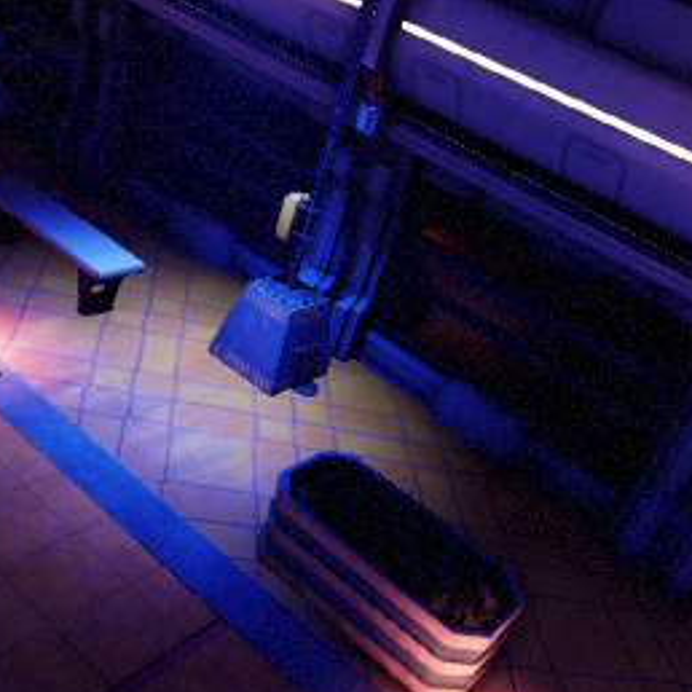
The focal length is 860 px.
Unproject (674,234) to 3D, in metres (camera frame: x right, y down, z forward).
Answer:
(3.02, -1.02, 7.66)

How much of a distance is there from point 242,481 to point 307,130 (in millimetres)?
4905

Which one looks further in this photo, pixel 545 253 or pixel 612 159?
pixel 545 253

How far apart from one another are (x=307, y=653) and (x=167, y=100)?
853 cm

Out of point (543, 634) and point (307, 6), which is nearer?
point (543, 634)

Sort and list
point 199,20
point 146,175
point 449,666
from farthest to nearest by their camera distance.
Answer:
1. point 146,175
2. point 199,20
3. point 449,666

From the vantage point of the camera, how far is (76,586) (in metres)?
6.91

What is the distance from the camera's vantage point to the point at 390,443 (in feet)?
32.1

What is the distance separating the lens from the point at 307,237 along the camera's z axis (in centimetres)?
966

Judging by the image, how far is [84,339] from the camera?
9843 millimetres

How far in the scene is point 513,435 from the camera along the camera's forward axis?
388 inches

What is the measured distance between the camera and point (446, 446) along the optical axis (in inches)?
396

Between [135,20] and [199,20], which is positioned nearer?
[199,20]

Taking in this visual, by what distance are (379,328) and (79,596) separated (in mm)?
5335

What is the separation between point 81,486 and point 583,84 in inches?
226

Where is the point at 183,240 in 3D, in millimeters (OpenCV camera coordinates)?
(-2285, -1524, 12462)

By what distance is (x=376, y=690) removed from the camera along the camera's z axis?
6.80m

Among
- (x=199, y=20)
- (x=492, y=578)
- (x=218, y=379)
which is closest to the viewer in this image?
(x=492, y=578)

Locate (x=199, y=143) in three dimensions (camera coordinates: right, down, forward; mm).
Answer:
(-2043, -2889, 12359)

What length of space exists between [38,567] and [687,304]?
6345 millimetres

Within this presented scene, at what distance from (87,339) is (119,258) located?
1008mm

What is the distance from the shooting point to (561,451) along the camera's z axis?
983 cm

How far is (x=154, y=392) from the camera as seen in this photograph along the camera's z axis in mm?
9351
